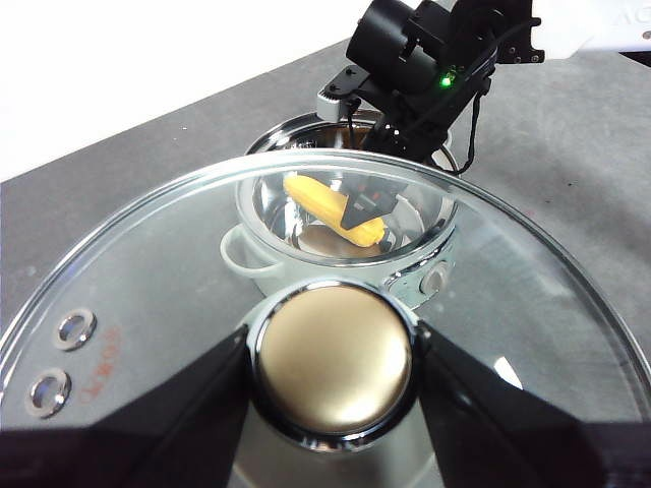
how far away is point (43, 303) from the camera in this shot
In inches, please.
7.2 in
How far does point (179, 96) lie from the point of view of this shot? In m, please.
0.798 m
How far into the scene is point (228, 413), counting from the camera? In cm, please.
10.2 cm
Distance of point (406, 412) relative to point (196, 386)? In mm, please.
48 mm
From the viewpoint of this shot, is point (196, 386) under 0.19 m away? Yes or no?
yes
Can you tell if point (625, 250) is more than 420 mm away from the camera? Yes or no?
yes
